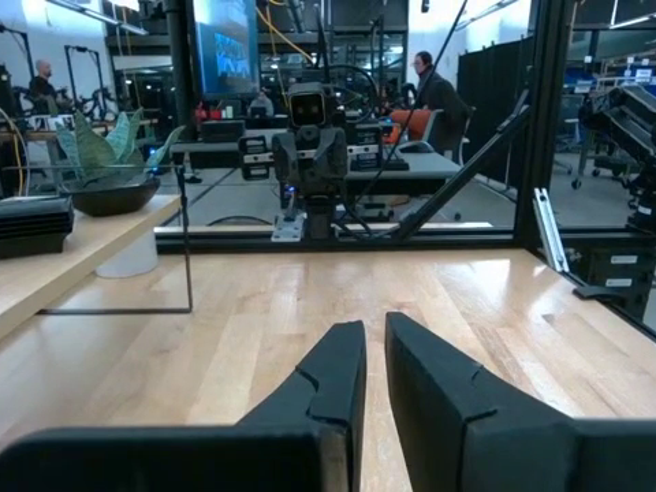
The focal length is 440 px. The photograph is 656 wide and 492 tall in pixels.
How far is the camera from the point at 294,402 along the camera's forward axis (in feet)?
0.209

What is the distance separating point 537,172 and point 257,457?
791 mm

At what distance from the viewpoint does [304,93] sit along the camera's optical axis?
536 millimetres

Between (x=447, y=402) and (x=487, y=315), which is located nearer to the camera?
(x=447, y=402)

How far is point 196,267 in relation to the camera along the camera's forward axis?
0.703m

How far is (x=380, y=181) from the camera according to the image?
3.700 ft

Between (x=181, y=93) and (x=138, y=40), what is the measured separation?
13.072 ft

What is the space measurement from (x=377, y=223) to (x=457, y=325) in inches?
16.67

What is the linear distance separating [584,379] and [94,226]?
458mm

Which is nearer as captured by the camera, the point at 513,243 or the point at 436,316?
the point at 436,316

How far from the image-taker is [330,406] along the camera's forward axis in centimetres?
6.2

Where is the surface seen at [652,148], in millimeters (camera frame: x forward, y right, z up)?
(726, 536, 161)

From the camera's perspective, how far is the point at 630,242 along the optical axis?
2.501ft

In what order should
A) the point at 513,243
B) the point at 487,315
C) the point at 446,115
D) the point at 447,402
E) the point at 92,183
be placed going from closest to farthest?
1. the point at 447,402
2. the point at 92,183
3. the point at 487,315
4. the point at 513,243
5. the point at 446,115

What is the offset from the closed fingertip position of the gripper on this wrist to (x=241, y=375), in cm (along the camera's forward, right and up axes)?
(31.4, -9.4, -10.4)

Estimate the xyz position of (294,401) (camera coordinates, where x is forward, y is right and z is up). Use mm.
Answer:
(64, -5, -23)

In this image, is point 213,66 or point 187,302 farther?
point 213,66

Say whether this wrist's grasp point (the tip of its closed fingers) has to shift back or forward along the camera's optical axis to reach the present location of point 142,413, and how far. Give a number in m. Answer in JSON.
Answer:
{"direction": "forward", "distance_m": 0.265}

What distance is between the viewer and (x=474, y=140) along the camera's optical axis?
364.1 cm

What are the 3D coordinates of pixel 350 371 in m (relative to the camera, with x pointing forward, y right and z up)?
(0.074, 0.004, -0.021)

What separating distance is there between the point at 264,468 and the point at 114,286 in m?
0.671

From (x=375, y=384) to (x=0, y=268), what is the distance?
30.5 centimetres

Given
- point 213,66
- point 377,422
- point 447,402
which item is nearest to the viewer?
point 447,402

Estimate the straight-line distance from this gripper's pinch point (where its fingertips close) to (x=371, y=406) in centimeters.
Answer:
29.2

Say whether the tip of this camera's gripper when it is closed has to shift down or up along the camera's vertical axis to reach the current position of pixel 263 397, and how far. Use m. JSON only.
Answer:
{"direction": "down", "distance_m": 0.114}

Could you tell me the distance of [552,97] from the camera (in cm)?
69.4

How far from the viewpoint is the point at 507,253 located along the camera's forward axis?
2.435ft
